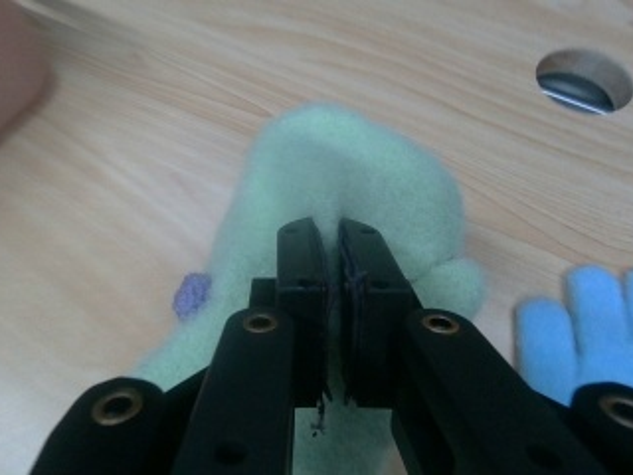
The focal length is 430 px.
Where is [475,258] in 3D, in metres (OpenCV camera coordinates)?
(0.071, 0.009, 0.198)

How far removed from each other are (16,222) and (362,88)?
0.198 m

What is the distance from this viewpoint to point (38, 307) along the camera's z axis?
184mm

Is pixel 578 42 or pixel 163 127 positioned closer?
pixel 163 127

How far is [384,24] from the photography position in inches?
10.67

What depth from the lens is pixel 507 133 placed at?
0.761 ft

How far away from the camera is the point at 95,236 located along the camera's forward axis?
0.660 feet

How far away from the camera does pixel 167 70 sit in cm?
25.3

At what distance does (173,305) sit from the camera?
186 millimetres

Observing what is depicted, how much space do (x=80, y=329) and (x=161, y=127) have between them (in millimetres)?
115

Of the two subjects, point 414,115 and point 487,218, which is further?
point 414,115

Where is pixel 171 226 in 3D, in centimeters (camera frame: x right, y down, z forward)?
(-7.1, -0.5, 20.4)

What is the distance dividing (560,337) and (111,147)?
0.757 feet

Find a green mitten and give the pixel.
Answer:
(337, 179)

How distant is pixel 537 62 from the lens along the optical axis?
0.256 m

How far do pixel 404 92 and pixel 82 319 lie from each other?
203 millimetres

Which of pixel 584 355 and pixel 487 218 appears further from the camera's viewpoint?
pixel 487 218

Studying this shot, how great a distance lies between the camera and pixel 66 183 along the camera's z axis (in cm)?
21.5
